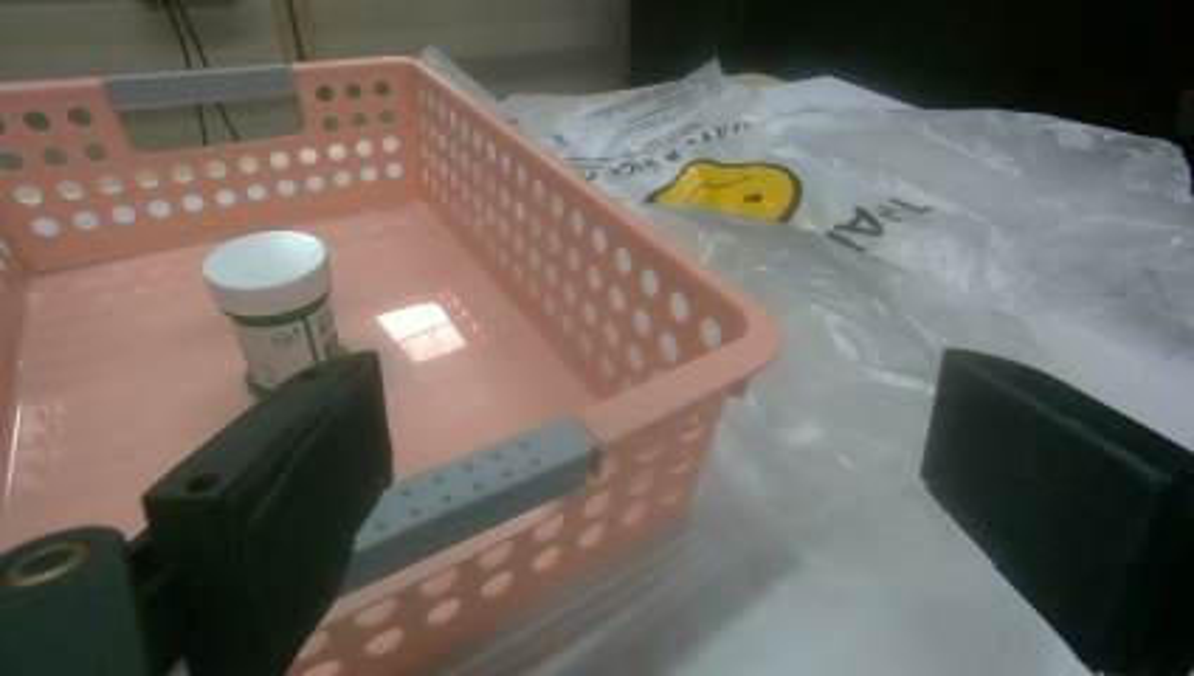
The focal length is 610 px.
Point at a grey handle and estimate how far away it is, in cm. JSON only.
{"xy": [468, 488], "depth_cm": 11.4}
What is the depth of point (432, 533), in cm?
11.1
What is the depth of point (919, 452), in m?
0.242
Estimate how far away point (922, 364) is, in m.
0.285
